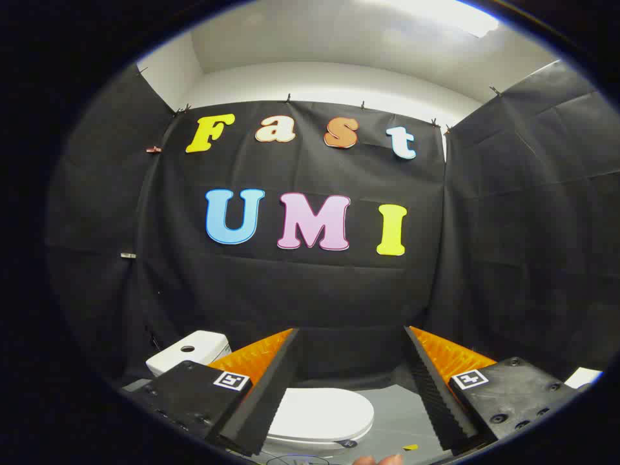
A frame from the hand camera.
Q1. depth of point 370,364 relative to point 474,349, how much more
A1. 34.0 cm.

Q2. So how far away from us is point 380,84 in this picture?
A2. 131.4 cm.

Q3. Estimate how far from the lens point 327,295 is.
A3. 103.1 cm.

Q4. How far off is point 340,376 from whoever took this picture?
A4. 100.8 cm.

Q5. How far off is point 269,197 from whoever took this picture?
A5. 109.3 cm.

